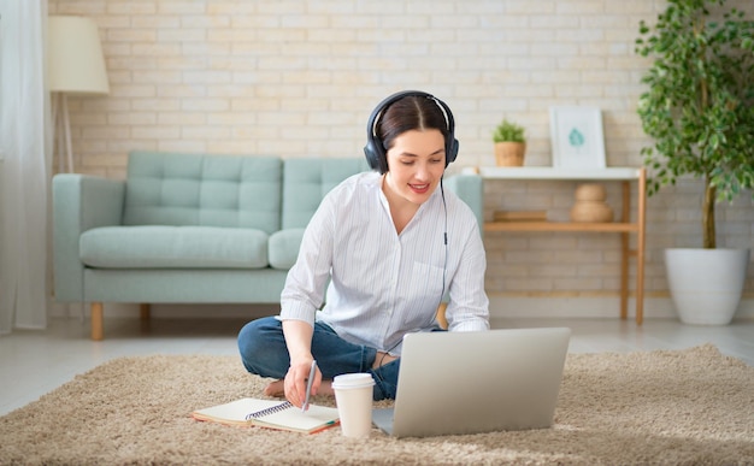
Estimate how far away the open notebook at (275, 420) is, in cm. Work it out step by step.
Endpoints: (198, 409), (336, 425)
Actual size ≈ 30.2 cm
Size in the image = √((336 − 198)² + (425 − 409)²) = 139 px
Focal length ≈ 770 px
Depth = focal length × actual size / size in the image = 770 × 30.2 / 139 = 167.3 cm
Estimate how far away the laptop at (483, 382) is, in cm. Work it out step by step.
Endpoints: (374, 408), (556, 401)
Actual size ≈ 35.6 cm
Size in the image = √((556 − 374)² + (408 − 401)²) = 182 px
Depth = focal length × actual size / size in the image = 770 × 35.6 / 182 = 150.6 cm
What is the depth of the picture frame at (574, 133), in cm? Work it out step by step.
Endpoints: (577, 106), (577, 168)
Actual size ≈ 33.6 cm
Size in the image = 168 − 106 = 62 px
Depth = focal length × actual size / size in the image = 770 × 33.6 / 62 = 417.3 cm
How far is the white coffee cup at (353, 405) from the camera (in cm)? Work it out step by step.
Endpoints: (353, 373), (353, 438)
Actual size ≈ 12.7 cm
Size in the image = 438 − 373 = 65 px
Depth = focal length × actual size / size in the image = 770 × 12.7 / 65 = 150.4 cm
